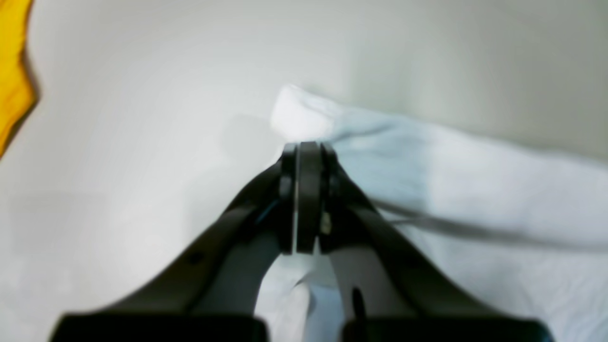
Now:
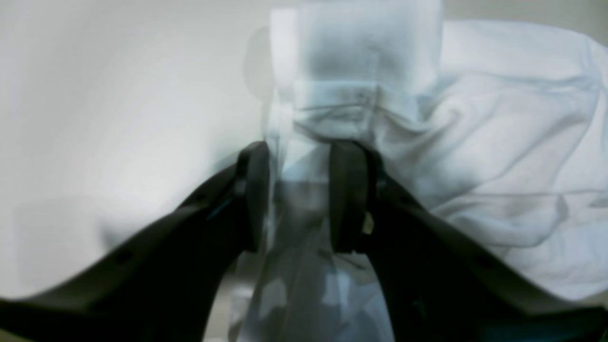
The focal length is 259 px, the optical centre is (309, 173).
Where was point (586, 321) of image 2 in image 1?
on the gripper
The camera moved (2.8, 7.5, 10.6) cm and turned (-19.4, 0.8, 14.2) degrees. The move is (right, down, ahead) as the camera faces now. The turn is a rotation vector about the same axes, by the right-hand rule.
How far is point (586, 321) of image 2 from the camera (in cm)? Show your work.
Match in image 1: it moves with the camera, so can't triangulate
Depth by eye: about 4.1 cm
